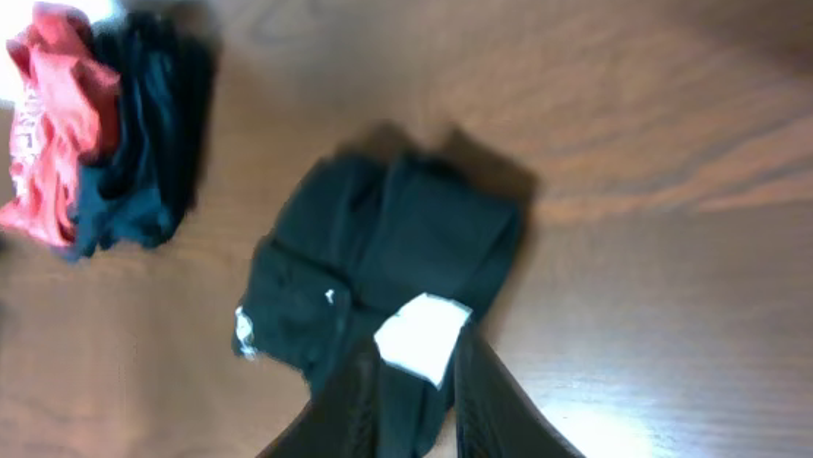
The approach depth from the fingertips to the dark navy garment at [386, 236] is about 18.8 centimetres.
With respect to the gripper tips, the lateral displacement of the dark navy garment at [386, 236] is 1.8 centimetres left.
